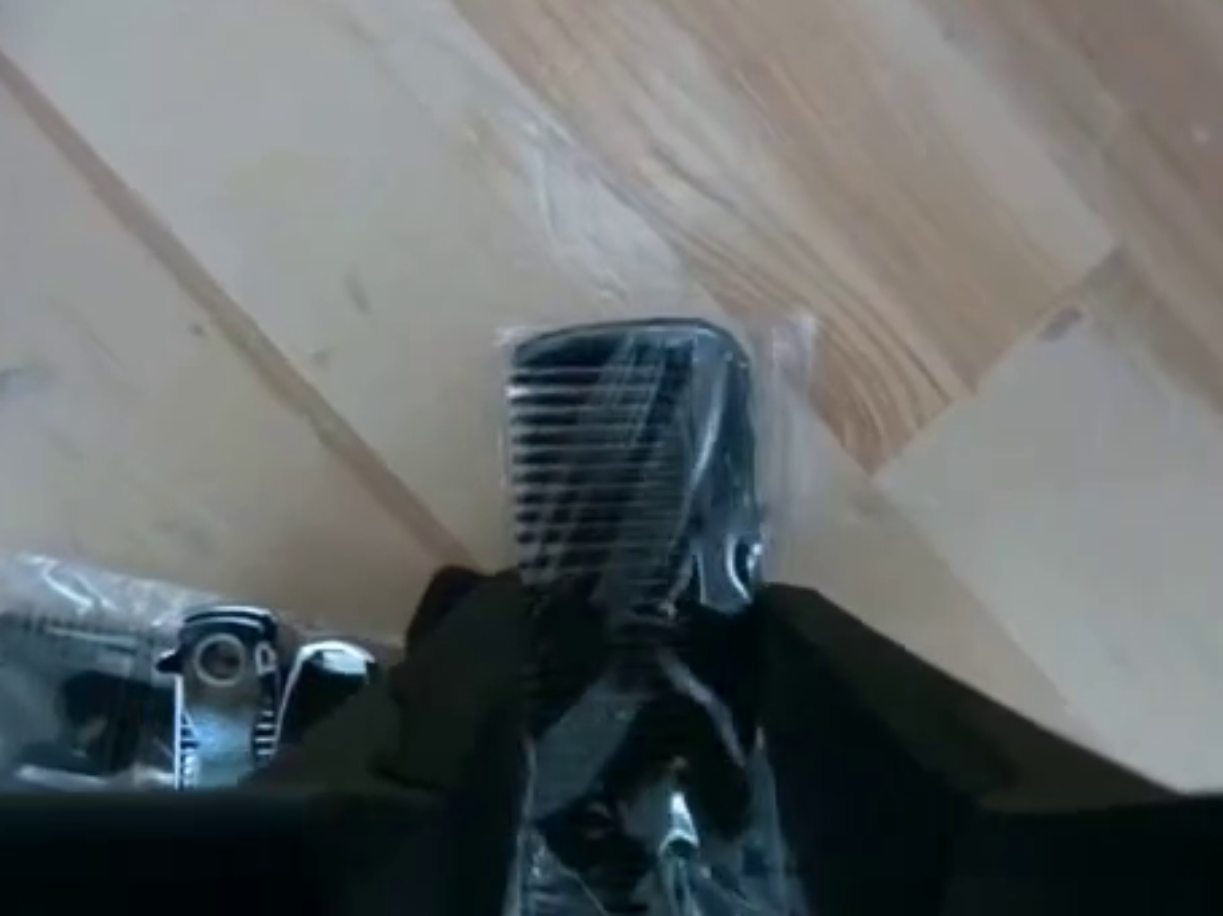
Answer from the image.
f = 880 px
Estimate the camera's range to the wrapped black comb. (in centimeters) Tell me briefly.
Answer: Looks like 9.1 cm.
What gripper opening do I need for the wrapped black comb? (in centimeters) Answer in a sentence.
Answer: I'd put it at 2.6 cm.
